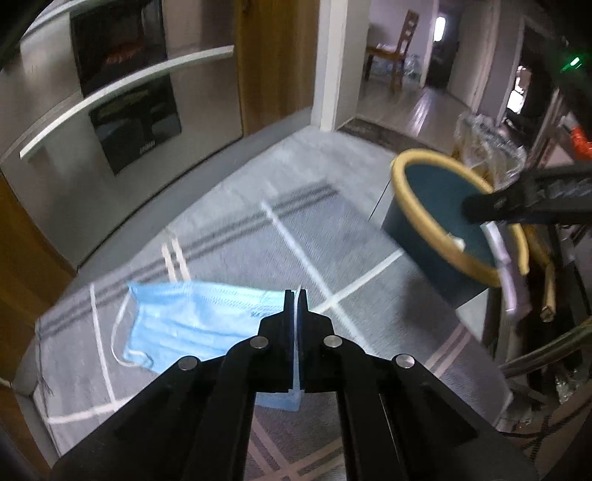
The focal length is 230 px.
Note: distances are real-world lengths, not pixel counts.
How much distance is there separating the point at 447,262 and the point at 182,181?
593 mm

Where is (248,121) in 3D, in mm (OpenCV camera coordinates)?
(-138, -373, 618)

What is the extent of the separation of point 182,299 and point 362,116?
4.135ft

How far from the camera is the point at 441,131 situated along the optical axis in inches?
44.38

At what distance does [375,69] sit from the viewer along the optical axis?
2.130 m

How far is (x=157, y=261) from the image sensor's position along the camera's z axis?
0.224 meters

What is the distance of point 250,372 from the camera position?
0.063 m

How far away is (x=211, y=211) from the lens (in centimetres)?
59.2

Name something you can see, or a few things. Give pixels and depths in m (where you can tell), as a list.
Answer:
- bin (407, 162): 0.296 m
- grey striped rug (258, 229): 0.254 m
- wooden chair (396, 48)
- blue face mask (192, 315): 0.185 m

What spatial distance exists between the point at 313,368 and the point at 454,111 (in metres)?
2.781

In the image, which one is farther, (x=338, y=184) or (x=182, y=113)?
(x=338, y=184)

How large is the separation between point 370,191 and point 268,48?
1.803 ft

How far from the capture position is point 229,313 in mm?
187

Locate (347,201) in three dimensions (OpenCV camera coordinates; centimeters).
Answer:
(7.0, -5.3, 28.6)

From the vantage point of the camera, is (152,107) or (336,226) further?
(152,107)

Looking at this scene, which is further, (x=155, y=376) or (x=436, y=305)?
(x=436, y=305)

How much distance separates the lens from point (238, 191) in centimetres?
64.3

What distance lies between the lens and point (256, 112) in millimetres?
623
